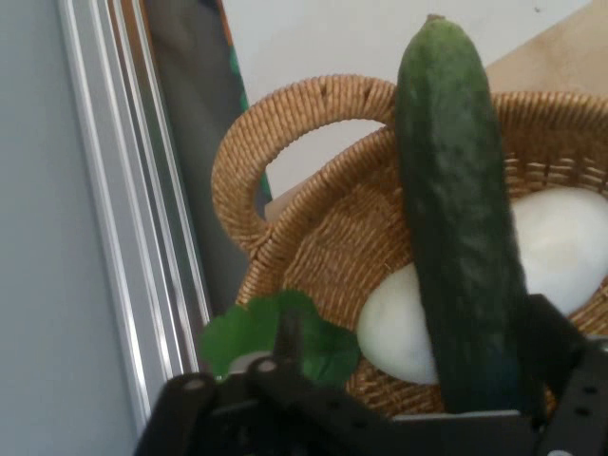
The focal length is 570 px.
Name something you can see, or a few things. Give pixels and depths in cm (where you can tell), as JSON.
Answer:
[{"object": "radish", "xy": [541, 275], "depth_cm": 23.3}, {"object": "cucumber", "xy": [461, 218], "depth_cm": 18.5}, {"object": "basket handle", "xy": [286, 142]}]

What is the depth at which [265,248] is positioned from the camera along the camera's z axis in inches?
10.31

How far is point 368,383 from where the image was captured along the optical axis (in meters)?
0.284

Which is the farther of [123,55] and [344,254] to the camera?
[123,55]

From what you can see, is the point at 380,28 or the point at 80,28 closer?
the point at 380,28

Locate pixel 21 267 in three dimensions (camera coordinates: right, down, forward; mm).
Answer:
(-192, 27, 394)

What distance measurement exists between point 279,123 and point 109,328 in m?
0.274

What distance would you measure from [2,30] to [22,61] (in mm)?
30

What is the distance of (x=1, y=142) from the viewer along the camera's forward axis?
417 millimetres

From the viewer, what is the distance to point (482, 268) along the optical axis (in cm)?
18.4

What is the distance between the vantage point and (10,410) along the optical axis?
0.359m

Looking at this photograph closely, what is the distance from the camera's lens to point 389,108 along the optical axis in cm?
21.6

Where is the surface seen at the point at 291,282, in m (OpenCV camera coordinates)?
(-0.007, 0.027, 0.278)

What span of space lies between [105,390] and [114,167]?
163 mm

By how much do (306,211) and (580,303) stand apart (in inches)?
4.86

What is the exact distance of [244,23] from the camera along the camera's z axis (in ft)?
1.252

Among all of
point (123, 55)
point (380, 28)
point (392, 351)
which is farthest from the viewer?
point (123, 55)

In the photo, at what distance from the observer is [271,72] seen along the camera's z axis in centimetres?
36.9
